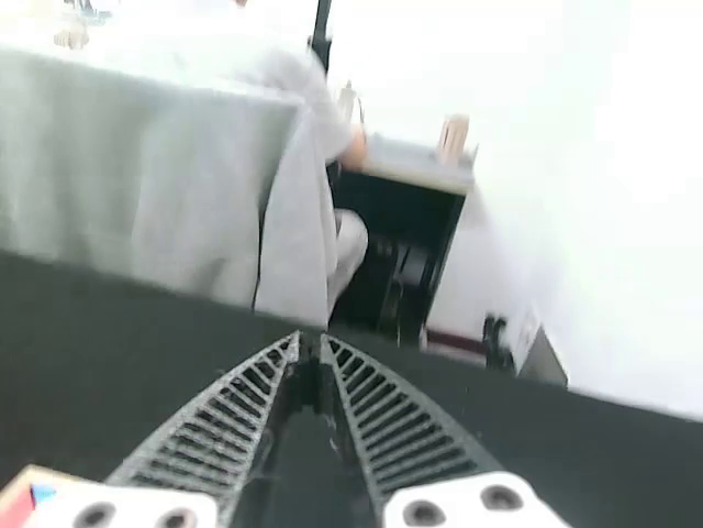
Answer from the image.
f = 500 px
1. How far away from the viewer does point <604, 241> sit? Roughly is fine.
Approximately 152 centimetres
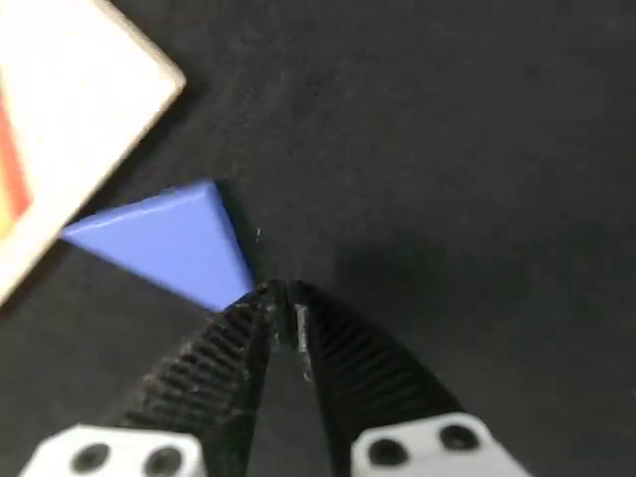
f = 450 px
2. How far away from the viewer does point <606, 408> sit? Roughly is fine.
Approximately 17 centimetres
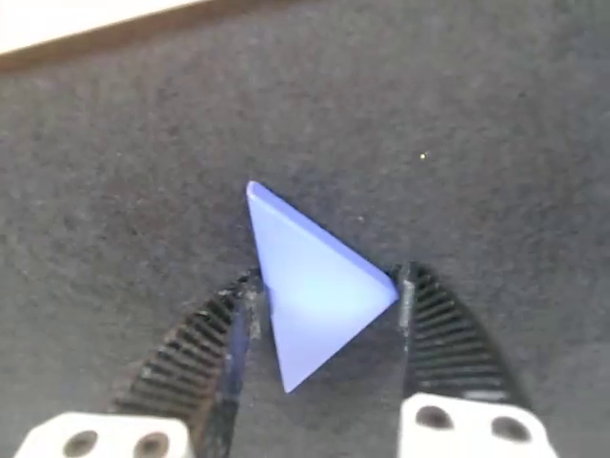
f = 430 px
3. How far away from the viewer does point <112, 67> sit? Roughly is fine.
Approximately 10 centimetres
